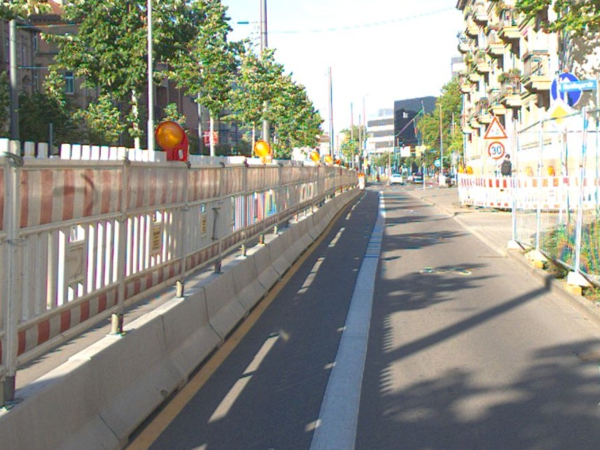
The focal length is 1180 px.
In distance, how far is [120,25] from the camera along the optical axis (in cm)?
2326

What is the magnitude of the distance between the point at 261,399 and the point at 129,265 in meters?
1.32

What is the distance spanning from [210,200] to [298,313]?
2345mm

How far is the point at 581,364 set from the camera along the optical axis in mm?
9463

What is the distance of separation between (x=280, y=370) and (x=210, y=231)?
6.85ft

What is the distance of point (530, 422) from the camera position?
7.28 meters

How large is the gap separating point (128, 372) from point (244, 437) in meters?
0.88

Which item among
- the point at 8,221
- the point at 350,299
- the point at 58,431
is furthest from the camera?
the point at 350,299

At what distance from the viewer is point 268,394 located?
8.31 metres

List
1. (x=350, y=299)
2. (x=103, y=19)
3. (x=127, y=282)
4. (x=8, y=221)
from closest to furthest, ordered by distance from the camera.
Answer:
(x=8, y=221), (x=127, y=282), (x=350, y=299), (x=103, y=19)

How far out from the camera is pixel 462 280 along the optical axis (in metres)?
16.5

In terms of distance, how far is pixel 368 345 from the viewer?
1063 centimetres

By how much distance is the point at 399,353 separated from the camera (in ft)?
33.2

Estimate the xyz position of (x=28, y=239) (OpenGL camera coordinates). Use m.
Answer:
(-1.22, -0.06, -5.48)

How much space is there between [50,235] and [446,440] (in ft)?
8.37

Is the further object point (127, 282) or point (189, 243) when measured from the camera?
point (189, 243)

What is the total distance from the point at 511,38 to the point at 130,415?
54408mm

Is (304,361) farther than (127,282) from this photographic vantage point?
Yes

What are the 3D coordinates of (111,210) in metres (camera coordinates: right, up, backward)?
(-1.10, 0.08, -7.03)

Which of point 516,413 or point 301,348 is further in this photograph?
point 301,348

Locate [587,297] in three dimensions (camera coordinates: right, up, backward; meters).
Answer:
(3.27, -0.79, -13.22)

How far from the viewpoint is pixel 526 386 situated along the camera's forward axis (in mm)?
8492

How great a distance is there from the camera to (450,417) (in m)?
7.46
